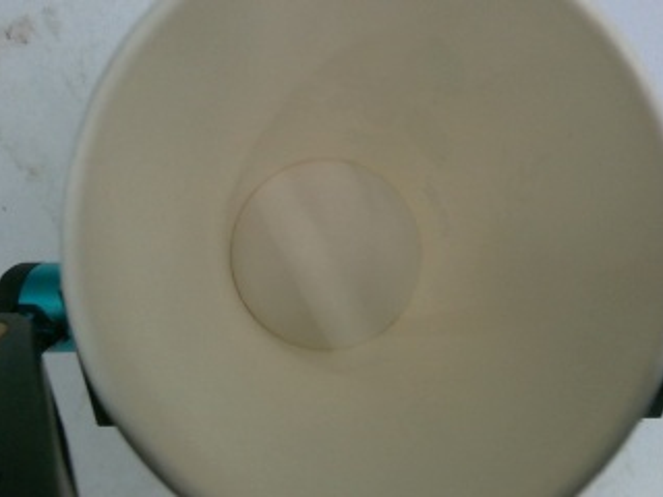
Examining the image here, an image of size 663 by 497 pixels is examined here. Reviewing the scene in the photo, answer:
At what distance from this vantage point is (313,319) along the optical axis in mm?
104

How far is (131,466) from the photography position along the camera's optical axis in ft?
0.396

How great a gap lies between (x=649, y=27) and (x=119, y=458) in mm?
207

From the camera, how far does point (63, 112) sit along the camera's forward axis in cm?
12.3

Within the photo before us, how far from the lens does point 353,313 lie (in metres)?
0.105

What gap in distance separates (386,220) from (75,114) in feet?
0.298

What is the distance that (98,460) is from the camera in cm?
12.0

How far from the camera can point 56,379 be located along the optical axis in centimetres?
11.2

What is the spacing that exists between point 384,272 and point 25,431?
0.244 ft

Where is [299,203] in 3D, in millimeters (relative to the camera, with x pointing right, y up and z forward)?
(-7, 10, 99)

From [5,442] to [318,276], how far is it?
6.7 centimetres

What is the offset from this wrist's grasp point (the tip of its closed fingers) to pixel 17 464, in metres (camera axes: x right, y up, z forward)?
(-0.037, -0.014, -0.070)

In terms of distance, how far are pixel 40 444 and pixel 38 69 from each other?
11.7 centimetres

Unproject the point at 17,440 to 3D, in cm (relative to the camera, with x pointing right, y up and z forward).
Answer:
(-3.1, -1.9, 4.4)

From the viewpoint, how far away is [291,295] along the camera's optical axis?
4.02 inches

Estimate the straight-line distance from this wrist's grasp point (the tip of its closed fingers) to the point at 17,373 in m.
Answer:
0.075

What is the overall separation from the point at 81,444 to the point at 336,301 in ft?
0.264

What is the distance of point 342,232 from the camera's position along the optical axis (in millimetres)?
101

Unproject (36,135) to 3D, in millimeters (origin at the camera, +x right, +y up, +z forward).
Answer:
(-81, 31, 122)

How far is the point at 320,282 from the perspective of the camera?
10.3 cm
